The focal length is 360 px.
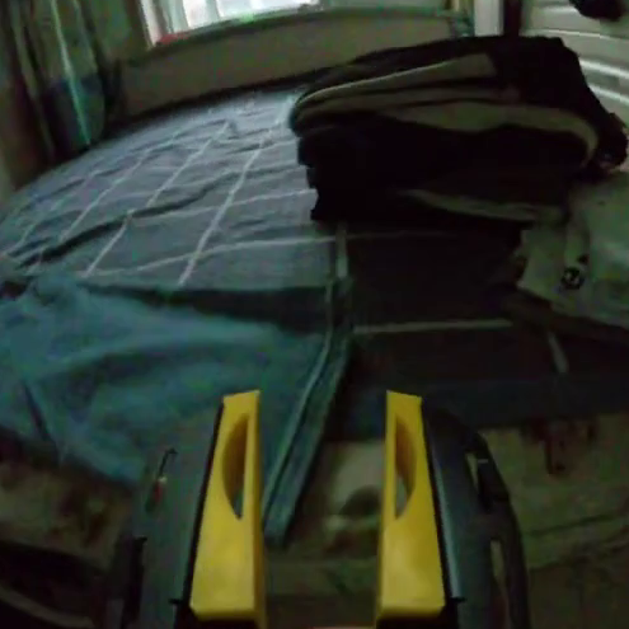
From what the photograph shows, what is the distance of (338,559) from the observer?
7.39 inches

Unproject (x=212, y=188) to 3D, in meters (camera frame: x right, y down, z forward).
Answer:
(-0.194, -0.247, 0.675)

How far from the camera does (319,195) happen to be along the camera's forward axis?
48.0cm

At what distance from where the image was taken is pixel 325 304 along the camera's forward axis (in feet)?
1.175

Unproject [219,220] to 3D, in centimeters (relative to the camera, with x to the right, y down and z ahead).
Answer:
(-14.6, -14.8, 54.8)

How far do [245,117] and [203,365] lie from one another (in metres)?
1.199

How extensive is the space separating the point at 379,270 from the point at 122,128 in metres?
2.132

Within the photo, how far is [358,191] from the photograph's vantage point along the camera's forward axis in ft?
1.397

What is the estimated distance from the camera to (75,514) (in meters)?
0.230

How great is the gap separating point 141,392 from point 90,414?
0.186 ft

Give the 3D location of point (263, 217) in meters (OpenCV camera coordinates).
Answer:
(-0.074, -0.143, 0.528)

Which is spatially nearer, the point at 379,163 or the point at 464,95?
the point at 464,95

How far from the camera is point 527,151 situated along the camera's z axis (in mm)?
297

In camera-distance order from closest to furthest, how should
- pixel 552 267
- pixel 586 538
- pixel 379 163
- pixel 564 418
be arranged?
pixel 586 538 < pixel 564 418 < pixel 552 267 < pixel 379 163

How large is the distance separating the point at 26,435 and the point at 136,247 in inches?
13.31

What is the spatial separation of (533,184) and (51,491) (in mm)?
551

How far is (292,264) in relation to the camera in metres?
0.418

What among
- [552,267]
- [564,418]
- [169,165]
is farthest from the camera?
[169,165]

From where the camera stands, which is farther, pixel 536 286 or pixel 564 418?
pixel 536 286

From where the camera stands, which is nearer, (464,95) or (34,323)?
(464,95)

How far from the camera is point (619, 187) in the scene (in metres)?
0.285

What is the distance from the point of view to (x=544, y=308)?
0.935 ft

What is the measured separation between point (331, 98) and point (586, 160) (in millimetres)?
252
